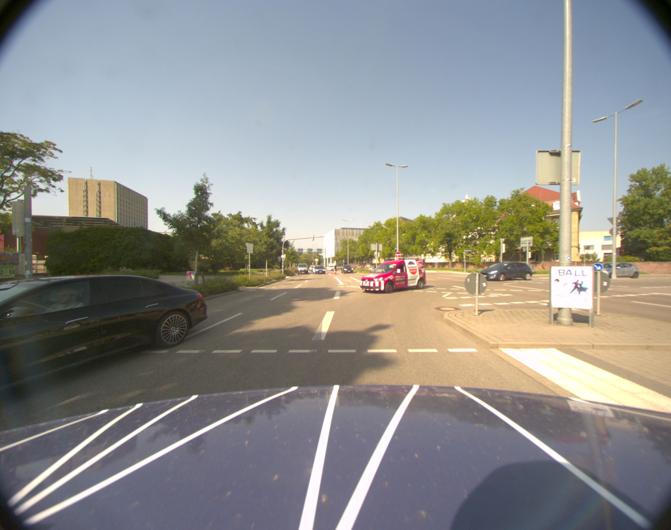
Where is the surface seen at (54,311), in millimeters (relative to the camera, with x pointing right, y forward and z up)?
(-4726, 3945, -727)

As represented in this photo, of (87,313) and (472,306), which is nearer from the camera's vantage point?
(87,313)

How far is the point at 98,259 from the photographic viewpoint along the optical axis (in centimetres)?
2742

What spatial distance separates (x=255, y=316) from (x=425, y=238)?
65718 millimetres

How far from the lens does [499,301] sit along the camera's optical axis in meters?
10.00

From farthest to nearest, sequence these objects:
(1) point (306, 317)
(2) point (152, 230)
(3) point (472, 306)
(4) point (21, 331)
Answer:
(2) point (152, 230), (3) point (472, 306), (1) point (306, 317), (4) point (21, 331)

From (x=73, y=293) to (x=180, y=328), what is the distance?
173 centimetres

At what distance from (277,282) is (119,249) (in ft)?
67.4

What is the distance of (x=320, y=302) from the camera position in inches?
414

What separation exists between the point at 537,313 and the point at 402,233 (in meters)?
73.4

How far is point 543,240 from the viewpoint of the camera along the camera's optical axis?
169 ft

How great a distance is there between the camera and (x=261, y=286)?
62.3 ft

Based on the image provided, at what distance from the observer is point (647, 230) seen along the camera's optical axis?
50.2 metres

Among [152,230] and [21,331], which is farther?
[152,230]

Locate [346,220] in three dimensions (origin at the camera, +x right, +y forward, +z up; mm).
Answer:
(2344, 56925, 11393)

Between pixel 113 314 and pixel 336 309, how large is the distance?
6347 millimetres

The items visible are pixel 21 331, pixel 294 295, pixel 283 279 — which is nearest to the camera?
pixel 21 331

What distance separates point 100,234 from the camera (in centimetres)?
2789

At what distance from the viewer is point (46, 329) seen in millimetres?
3046

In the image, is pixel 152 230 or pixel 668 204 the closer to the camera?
pixel 152 230

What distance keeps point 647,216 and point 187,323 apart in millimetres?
83467

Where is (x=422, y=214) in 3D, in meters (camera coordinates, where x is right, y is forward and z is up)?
(25.09, 68.68, 15.41)

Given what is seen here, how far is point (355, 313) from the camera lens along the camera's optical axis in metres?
8.12
